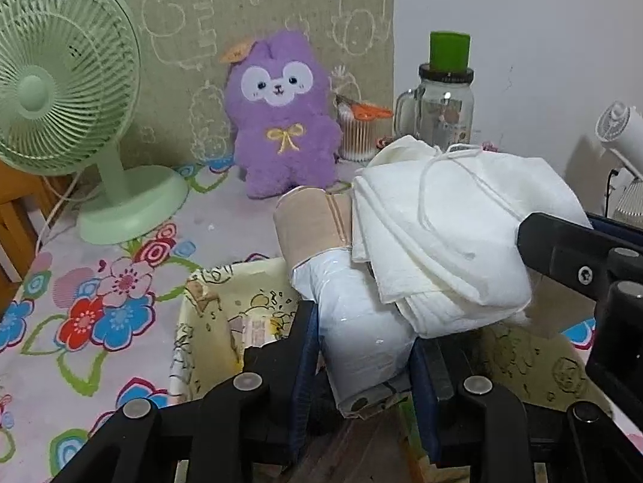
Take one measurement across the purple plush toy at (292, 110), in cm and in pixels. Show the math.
Actual span ≈ 12.1 cm
Edge pixels: (232, 122), (326, 105)
Apparent span = √((326 - 232)² + (122 - 105)²) = 96 px
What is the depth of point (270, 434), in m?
0.066
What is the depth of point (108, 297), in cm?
30.6
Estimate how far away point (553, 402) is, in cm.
15.6
